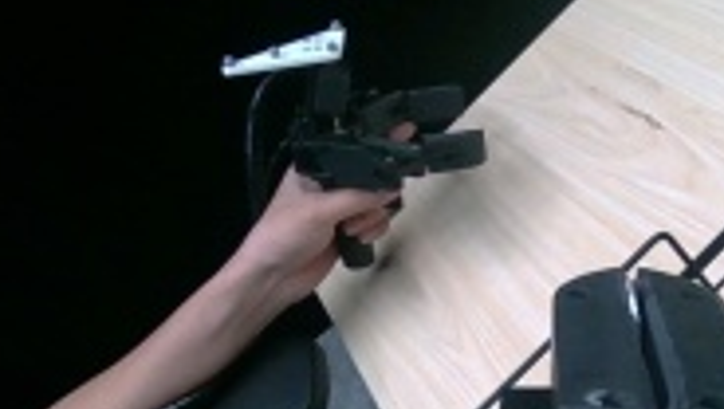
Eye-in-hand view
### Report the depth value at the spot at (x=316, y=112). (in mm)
582 millimetres

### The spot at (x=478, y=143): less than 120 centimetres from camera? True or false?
True

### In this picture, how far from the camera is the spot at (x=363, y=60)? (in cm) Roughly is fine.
132 centimetres

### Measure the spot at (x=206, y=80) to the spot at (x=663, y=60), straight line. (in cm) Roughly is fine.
84 centimetres

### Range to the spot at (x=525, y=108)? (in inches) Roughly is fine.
26 inches

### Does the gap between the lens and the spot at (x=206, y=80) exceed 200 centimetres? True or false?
False

